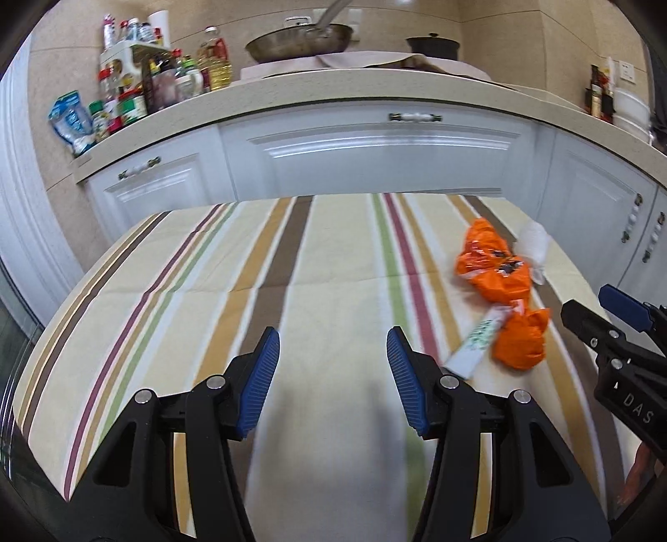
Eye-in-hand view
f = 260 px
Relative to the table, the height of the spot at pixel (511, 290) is 1.1 inches.
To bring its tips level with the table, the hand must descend 2.3 inches.
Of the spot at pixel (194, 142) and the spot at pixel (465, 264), the spot at pixel (194, 142) is higher.
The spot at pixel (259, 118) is 5.5 inches above the table.
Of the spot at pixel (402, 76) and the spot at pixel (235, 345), the spot at pixel (402, 76) is higher.
